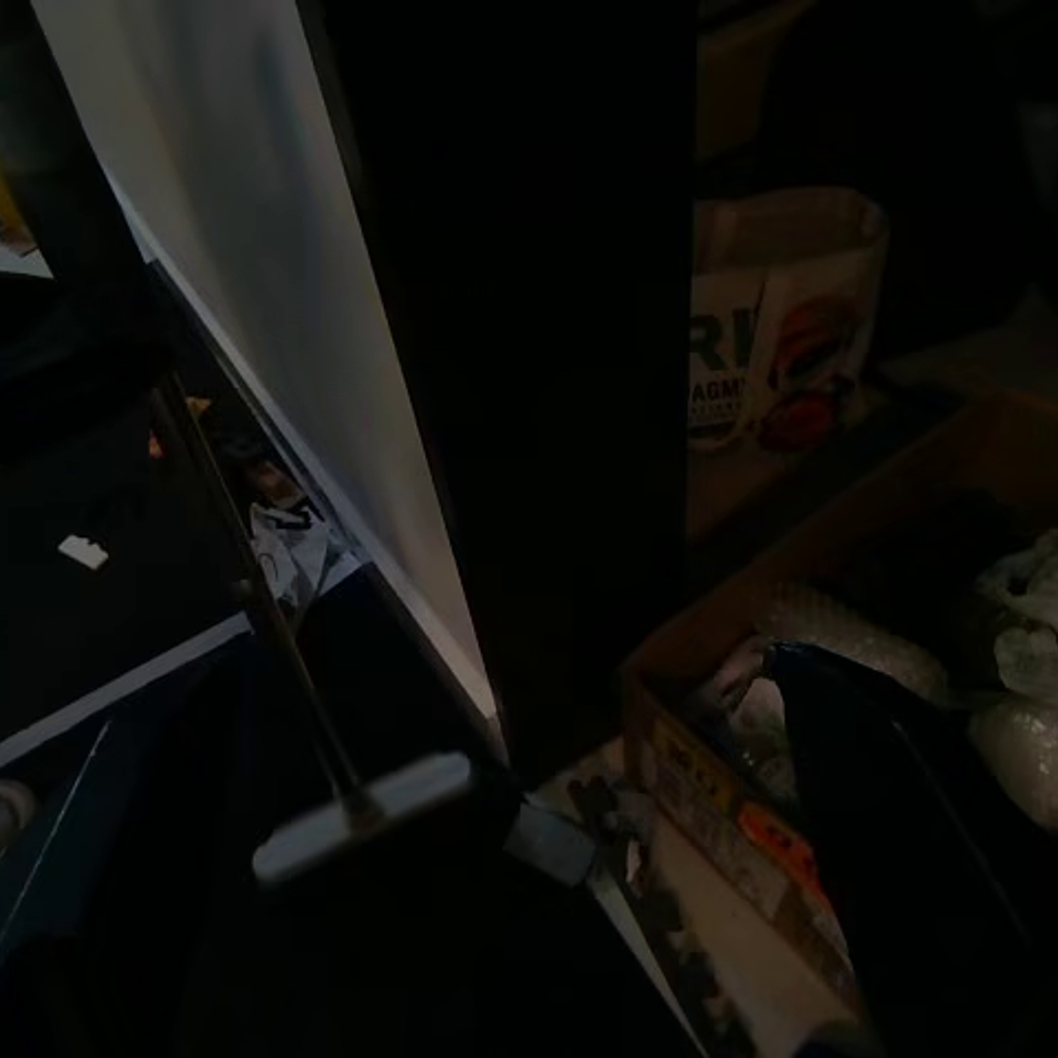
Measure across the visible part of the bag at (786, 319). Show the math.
Actual span ≈ 25.9 cm
Endpoints: (782, 451), (790, 191)
Span in pixels = √((790 − 782)² + (451 − 191)²) = 260 px
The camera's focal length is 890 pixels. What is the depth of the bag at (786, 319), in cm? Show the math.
Depth = focal length × actual span ÷ span in pixels = 890 × 25.9 ÷ 260 = 88.7 cm
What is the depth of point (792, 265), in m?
0.81
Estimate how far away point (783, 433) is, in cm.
90.6
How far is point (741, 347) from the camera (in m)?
0.85
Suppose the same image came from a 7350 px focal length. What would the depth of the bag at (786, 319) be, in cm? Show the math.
Depth = focal length × actual span ÷ span in pixels = 7350 × 25.9 ÷ 260 = 732.2 cm
